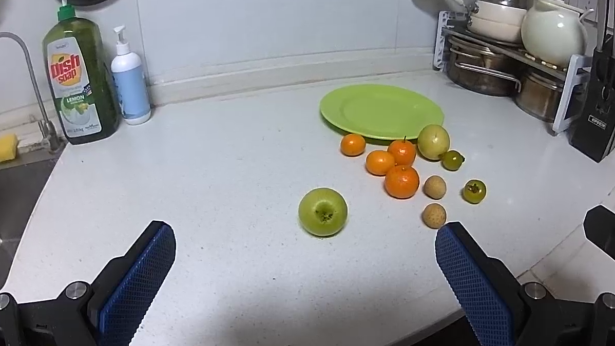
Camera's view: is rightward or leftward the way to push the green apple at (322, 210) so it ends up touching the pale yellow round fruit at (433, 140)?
rightward
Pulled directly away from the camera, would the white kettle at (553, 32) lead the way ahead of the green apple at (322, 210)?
yes
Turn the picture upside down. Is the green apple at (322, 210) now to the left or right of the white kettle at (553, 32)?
right
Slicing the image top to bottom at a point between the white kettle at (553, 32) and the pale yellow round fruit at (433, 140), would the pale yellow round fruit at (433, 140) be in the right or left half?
left
